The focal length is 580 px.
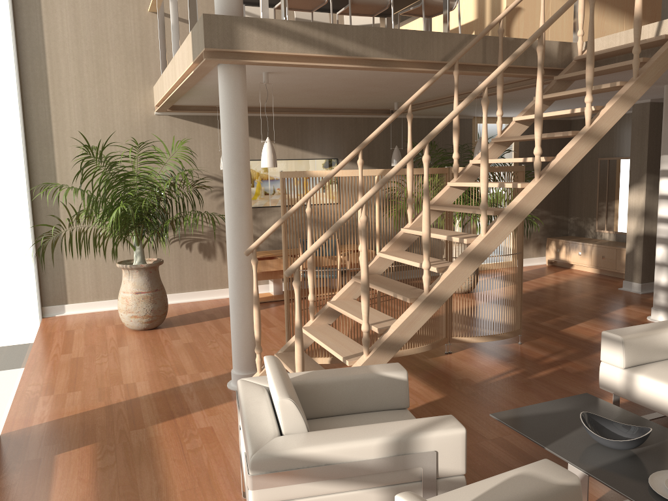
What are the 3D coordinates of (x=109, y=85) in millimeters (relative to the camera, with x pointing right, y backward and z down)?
(-2666, -6862, -1954)

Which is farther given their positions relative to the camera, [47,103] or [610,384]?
[47,103]

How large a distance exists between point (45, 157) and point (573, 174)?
7.89 meters

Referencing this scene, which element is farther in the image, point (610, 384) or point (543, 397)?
point (543, 397)

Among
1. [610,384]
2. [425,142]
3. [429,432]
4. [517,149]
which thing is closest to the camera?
[429,432]

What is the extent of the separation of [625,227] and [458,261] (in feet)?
20.6

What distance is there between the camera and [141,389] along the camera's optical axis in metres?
4.46

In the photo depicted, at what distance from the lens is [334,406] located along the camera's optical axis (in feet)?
9.76

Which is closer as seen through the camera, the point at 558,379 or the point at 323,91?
the point at 558,379

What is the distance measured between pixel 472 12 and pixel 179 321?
4.78 m

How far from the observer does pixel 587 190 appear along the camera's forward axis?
9390 millimetres

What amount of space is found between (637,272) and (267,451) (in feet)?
21.7

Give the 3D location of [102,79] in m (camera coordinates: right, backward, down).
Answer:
(-2.73, -6.83, -2.02)

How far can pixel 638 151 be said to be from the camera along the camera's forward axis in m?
7.22

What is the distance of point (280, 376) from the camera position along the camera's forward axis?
2.58 meters

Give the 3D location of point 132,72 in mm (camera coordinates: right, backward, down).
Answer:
(-2422, -6940, -2140)

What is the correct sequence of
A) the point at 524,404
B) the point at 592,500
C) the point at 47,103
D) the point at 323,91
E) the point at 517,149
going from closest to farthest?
1. the point at 592,500
2. the point at 524,404
3. the point at 323,91
4. the point at 47,103
5. the point at 517,149

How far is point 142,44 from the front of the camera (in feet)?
22.8

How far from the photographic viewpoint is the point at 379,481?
7.59 ft

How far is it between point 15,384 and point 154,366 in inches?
41.7

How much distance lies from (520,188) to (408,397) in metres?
2.75

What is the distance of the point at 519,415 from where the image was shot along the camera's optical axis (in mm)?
3129

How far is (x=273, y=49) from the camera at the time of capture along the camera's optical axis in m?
4.07
